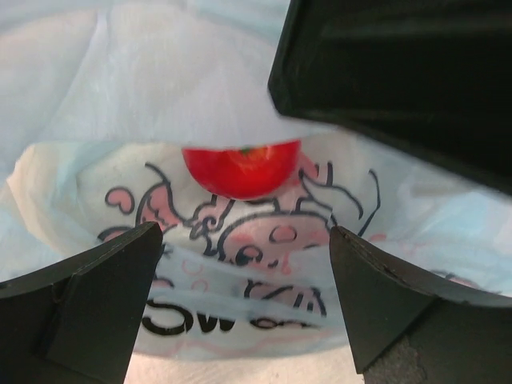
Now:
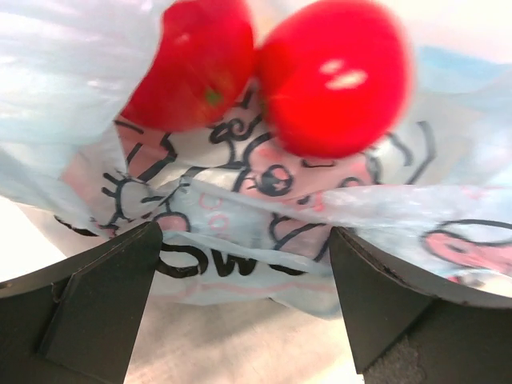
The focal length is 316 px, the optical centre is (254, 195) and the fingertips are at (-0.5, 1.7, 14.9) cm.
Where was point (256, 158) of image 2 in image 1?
[229, 243]
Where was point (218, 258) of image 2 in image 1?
[201, 316]
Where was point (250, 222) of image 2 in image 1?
[228, 287]
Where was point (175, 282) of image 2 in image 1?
[165, 340]
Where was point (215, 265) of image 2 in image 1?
[199, 322]
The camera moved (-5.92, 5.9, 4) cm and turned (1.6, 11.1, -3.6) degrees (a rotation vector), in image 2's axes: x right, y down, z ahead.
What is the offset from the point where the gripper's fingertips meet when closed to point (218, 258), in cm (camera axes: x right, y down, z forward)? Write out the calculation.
Same point in image 1: (201, 316)
Lens distortion: small
Corrected for the turn = (201, 316) rotated by (-1.6, -11.1, 3.6) degrees = (126, 328)
Parallax in x = 126 - 218 = -92 px
Pixels from centre = 126 - 254 = -128 px
Depth = (focal length * move right - pixels from centre * move ahead) / parallax = (316 * (-5.92) - (-128) * 4) / (-92) = (-1870.72 - (-512)) / (-92) = -1358.72 / (-92) = 14.8 cm
Right of the camera = (x - centre x) * depth / focal length = (218 - 254) * 14.8 / 316 = -1.7 cm
Down from the camera = (y - centre y) * depth / focal length = (258 - 195) * 14.8 / 316 = 3.0 cm
From the fingertips = (right, down, depth) - fingertips = (-1.7, 3.0, 14.8) - (-0.5, 1.7, 14.9) = (-1.2, 1.3, -0.1) cm
Would closing now pinch that exact spot? yes
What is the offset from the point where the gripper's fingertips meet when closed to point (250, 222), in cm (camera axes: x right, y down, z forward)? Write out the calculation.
Same point in image 1: (228, 287)
Lens distortion: small
Corrected for the turn = (228, 287) rotated by (-1.6, -11.1, 3.6) degrees = (158, 296)
Parallax in x = 158 - 250 = -92 px
Pixels from centre = 158 - 254 = -96 px
Depth = (focal length * move right - pixels from centre * move ahead) / parallax = (316 * (-5.92) - (-96) * 4) / (-92) = (-1870.72 - (-384)) / (-92) = -1486.72 / (-92) = 16.2 cm
Right of the camera = (x - centre x) * depth / focal length = (250 - 254) * 16.2 / 316 = -0.2 cm
Down from the camera = (y - centre y) * depth / focal length = (222 - 195) * 16.2 / 316 = 1.4 cm
From the fingertips = (right, down, depth) - fingertips = (-0.2, 1.4, 16.2) - (-0.5, 1.7, 14.9) = (0.3, -0.3, 1.3) cm
Would closing now pinch that exact spot? maybe
